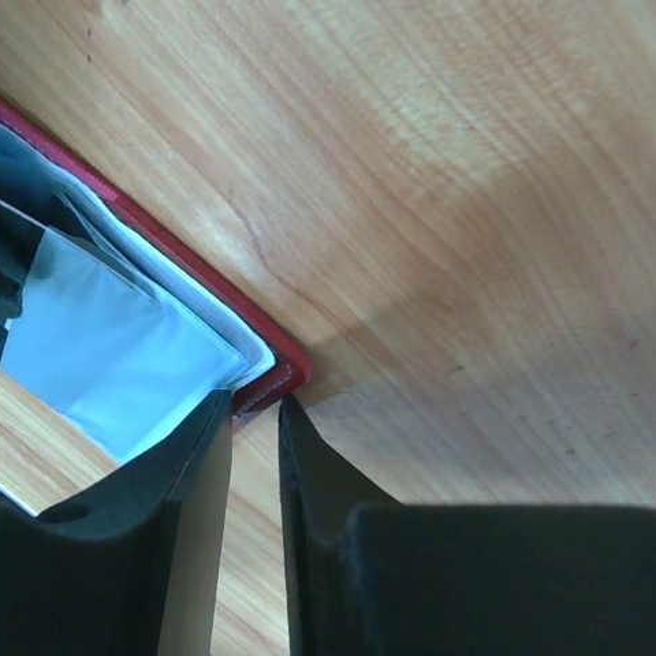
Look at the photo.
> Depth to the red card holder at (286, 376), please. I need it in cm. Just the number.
13.8
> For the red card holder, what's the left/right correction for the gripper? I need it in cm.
0.9 right
